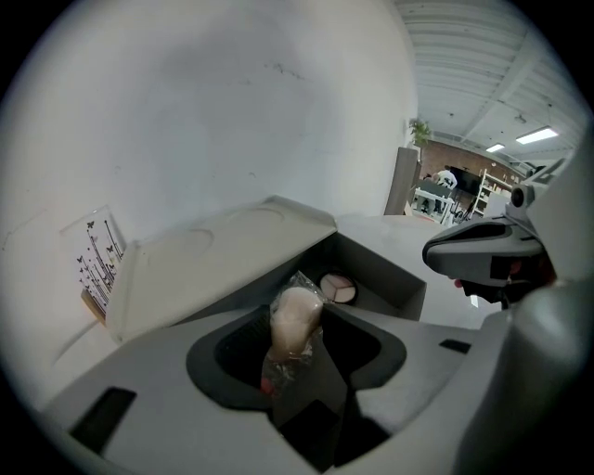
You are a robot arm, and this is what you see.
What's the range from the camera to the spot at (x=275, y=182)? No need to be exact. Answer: Approximately 10 in
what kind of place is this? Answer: indoor workspace, white table by a white wall
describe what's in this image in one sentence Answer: A wrist-camera fisheye view of a gripper holding a pale item in clear plastic wrap over an open grey box, with another robot arm on the right and a room behind.
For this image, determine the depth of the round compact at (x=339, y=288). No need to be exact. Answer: Approximately 6 in
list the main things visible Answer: gripper, plastic-wrapped pale item, open box, round divided item, robot arm, plant, shelves
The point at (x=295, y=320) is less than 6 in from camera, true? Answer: Yes
